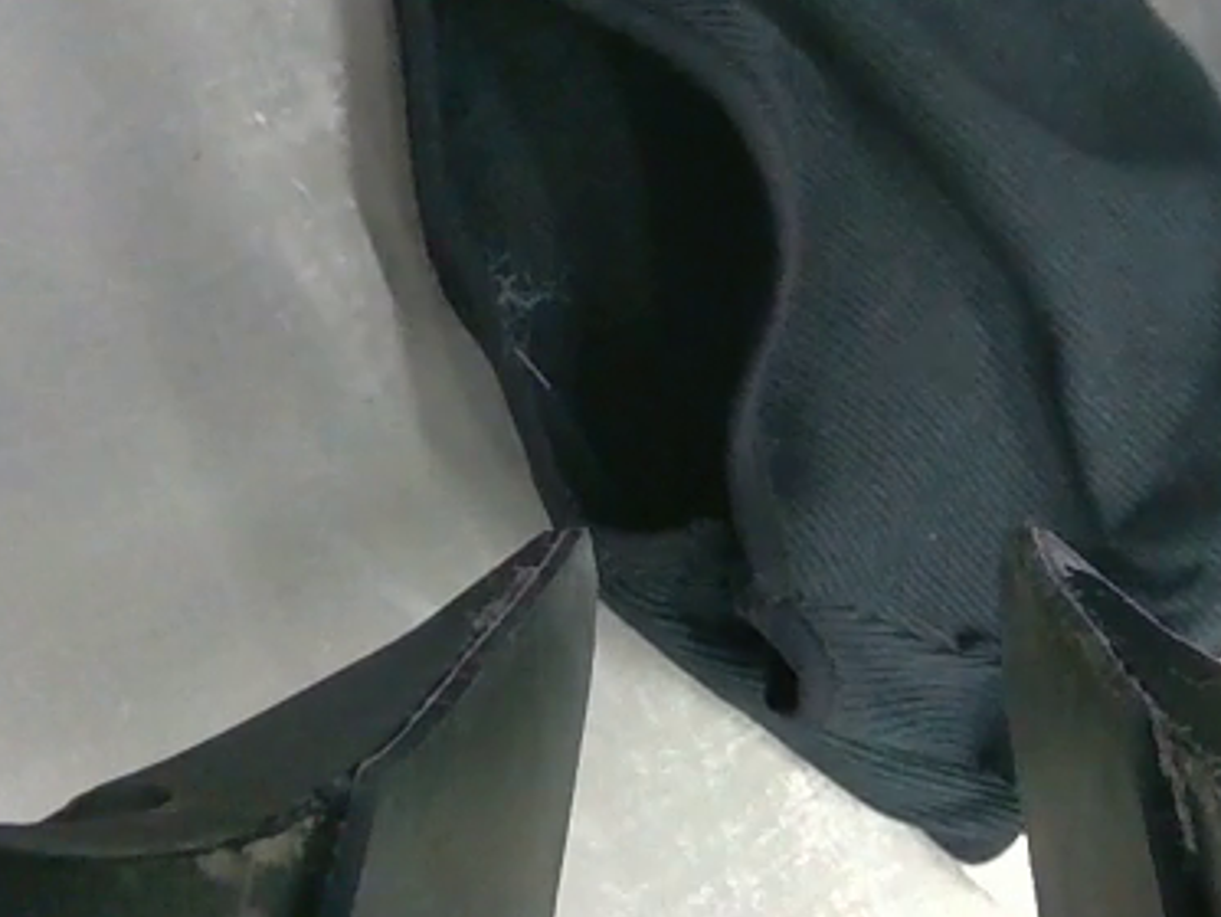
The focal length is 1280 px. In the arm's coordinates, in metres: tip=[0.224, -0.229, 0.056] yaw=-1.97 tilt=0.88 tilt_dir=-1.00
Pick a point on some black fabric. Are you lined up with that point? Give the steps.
Black fabric: at (865, 250)
Going straight down, the gripper lands at: (705, 525)
Gap right in the image ≈ 0.032 m
Gap up in the image ≈ 0.034 m
Image right, in the arm's axes = (cos(yaw), sin(yaw)) = (cos(-1.97), sin(-1.97)) = (-0.389, -0.921)
Image up, in the arm's axes = (-sin(yaw), cos(yaw)) = (0.921, -0.389)
Move = gap right × image right + gap up × image up = 0.032 × (-0.389, -0.921) + 0.034 × (0.921, -0.389) = (0.019, -0.043) m
New position = tip + move = (0.224, -0.229) + (0.019, -0.043) = (0.243, -0.272) m
Distance to move = √(0.019² + (-0.043)²) = 0.047 m
Lined up (within 0.02 m)? 0.047 ≥ 0.02, so no
